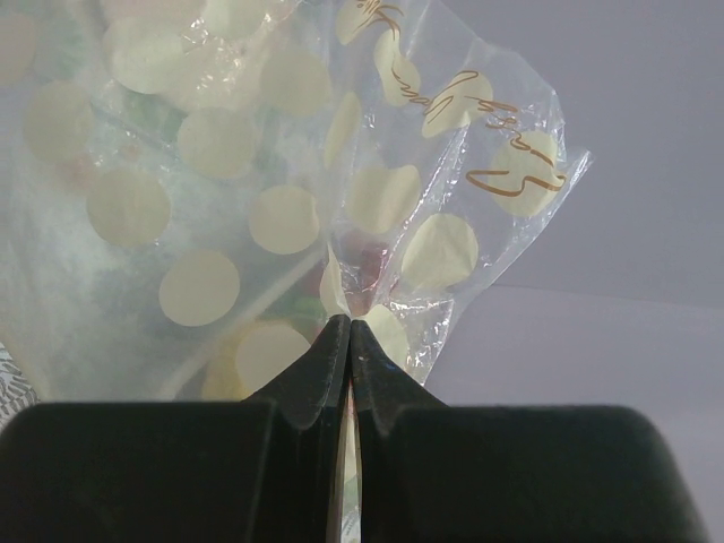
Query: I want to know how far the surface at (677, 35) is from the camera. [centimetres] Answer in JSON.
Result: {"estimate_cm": 46.0}
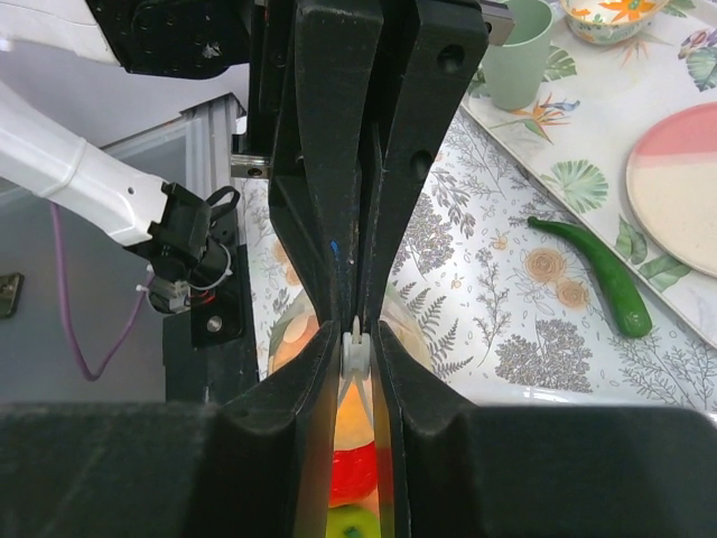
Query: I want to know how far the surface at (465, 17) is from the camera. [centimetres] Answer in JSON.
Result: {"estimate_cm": 12.0}
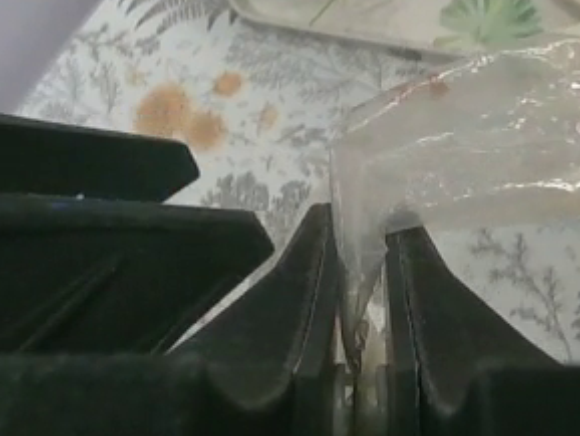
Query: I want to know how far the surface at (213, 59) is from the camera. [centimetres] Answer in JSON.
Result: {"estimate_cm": 59.3}
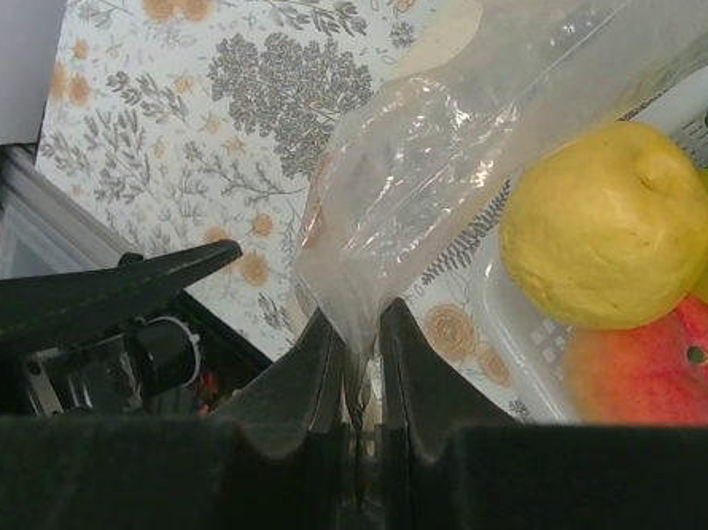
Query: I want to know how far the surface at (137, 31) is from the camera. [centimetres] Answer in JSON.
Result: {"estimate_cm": 53.6}
